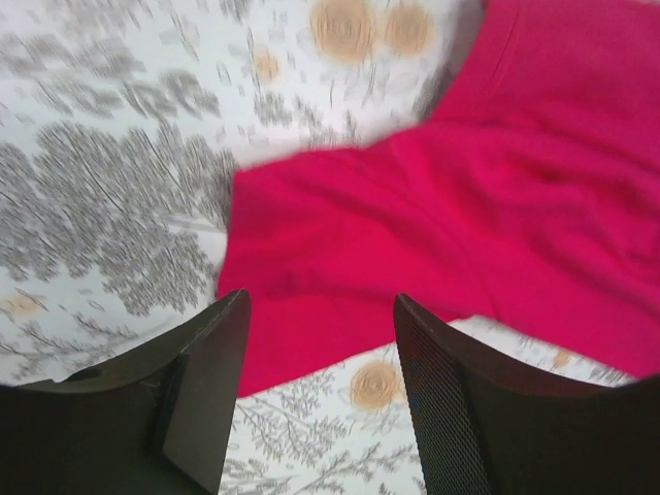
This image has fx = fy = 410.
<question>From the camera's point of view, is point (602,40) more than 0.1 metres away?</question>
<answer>yes</answer>
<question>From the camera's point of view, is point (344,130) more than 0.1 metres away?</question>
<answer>yes</answer>
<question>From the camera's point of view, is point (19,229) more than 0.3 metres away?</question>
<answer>no</answer>
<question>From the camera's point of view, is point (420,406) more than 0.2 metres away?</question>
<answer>no</answer>
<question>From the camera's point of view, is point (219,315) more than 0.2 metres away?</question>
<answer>no</answer>
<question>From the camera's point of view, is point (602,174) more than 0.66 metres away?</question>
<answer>no</answer>
